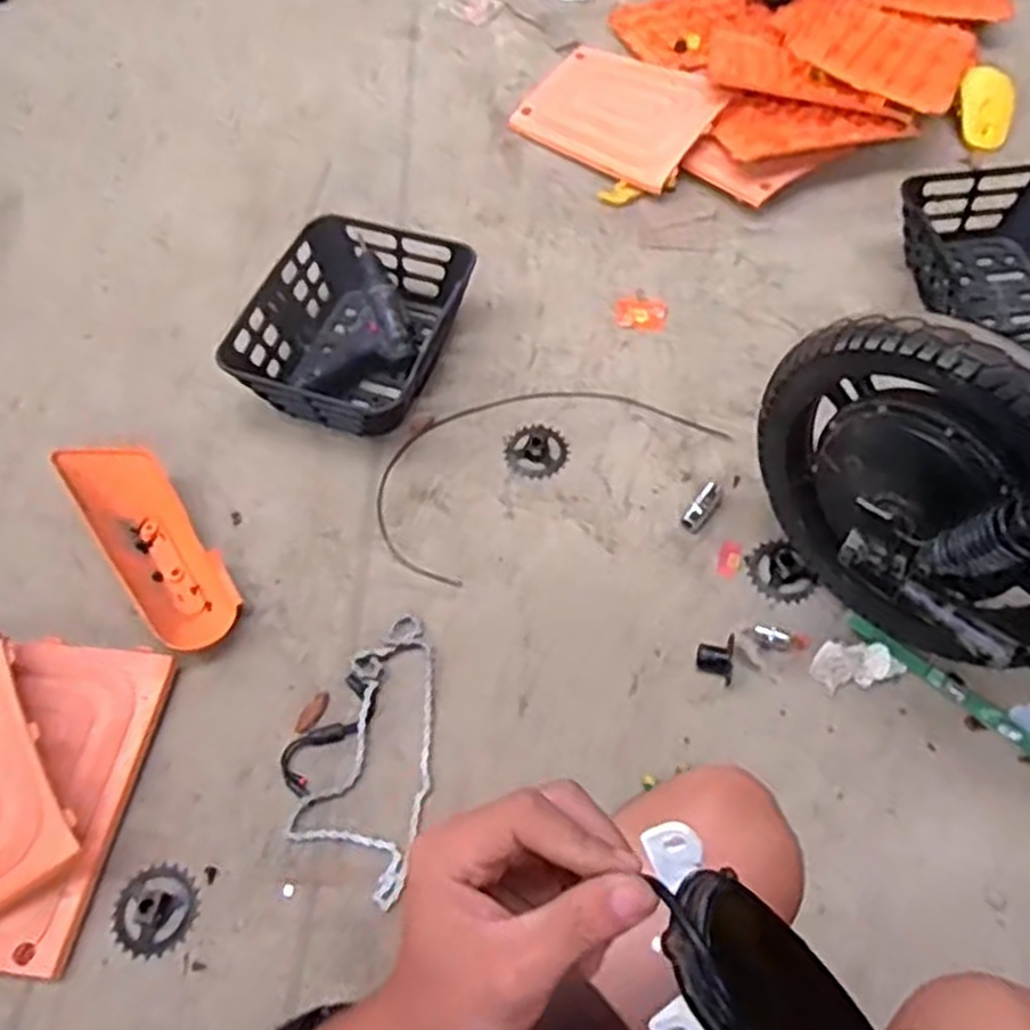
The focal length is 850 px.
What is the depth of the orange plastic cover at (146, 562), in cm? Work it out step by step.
Edges: (97, 448), (215, 645)
True span ≈ 28.6 cm
Span in pixels = √((215 − 97)² + (645 − 448)²) = 230 px
Depth = focal length × true span / span in pixels = 850 × 28.6 / 230 = 105.7 cm
